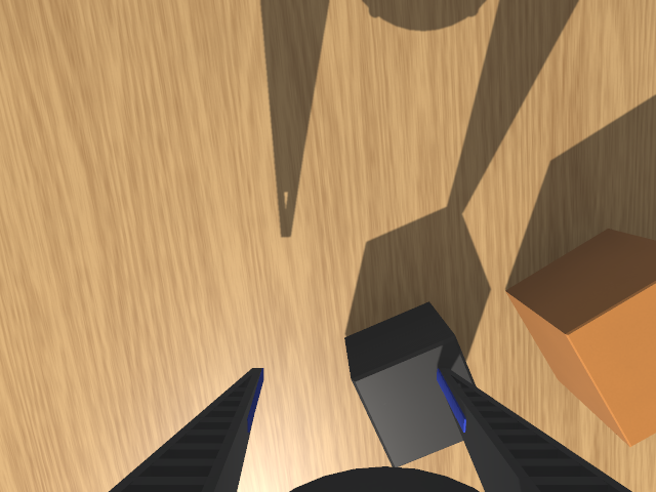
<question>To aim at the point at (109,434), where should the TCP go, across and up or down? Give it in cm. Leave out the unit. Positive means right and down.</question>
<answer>(-11.1, +5.0)</answer>
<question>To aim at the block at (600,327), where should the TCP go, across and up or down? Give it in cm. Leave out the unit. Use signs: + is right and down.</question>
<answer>(+8.4, -2.1)</answer>
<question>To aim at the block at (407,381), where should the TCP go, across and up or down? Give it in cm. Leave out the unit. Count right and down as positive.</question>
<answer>(+2.1, +0.4)</answer>
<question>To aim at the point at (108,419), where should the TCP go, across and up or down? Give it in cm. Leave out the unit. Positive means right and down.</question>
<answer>(-11.1, +4.3)</answer>
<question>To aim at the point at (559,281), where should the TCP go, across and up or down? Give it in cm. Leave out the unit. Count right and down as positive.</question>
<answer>(+8.7, -2.8)</answer>
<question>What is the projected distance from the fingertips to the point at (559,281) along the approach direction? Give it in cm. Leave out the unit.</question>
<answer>2.5</answer>
